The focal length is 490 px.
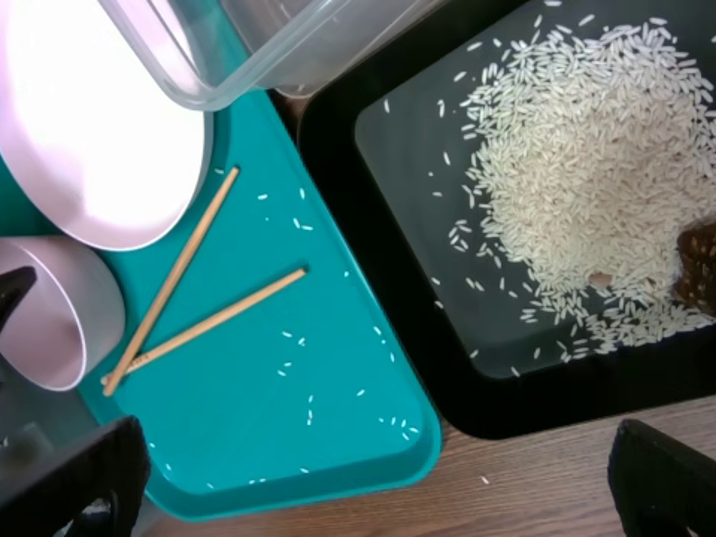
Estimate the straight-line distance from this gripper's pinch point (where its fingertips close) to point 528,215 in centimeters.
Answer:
16.7

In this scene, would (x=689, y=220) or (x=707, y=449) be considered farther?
(x=707, y=449)

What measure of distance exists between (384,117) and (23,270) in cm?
25.5

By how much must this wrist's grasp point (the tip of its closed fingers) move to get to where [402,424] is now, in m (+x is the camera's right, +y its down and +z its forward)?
(0.025, 0.064, 0.209)

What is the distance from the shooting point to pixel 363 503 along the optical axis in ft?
1.14

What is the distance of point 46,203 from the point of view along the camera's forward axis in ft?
1.12

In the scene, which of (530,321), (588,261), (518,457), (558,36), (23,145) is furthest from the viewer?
(23,145)

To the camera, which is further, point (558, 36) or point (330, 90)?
point (330, 90)

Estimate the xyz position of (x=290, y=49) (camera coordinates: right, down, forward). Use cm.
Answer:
(-2.1, -6.7, 14.8)

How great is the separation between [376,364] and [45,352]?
0.898 ft

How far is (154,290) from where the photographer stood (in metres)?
0.35

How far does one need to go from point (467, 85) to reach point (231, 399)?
269 millimetres

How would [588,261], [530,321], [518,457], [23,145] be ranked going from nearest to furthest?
[588,261] < [530,321] < [518,457] < [23,145]

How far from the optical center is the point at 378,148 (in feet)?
0.82

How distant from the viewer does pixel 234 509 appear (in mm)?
386

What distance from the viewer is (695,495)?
0.07 meters

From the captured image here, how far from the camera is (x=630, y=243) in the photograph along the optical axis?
8.42 inches

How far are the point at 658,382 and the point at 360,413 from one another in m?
0.17

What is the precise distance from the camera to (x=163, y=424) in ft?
1.33

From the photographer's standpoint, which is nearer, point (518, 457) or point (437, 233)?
point (437, 233)

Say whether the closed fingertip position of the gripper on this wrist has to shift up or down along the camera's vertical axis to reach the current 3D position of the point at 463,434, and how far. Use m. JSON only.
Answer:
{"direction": "down", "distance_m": 0.067}

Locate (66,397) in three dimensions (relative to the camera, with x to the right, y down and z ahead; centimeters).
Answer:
(-24.4, 10.8, 41.3)

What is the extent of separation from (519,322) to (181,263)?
22.1cm

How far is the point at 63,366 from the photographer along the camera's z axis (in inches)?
15.10

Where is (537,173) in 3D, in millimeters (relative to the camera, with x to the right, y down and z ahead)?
(84, -44, 221)

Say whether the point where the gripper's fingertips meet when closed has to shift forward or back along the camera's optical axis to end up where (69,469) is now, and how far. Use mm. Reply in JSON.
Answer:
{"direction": "back", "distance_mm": 21}

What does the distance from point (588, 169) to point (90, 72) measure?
30.1cm
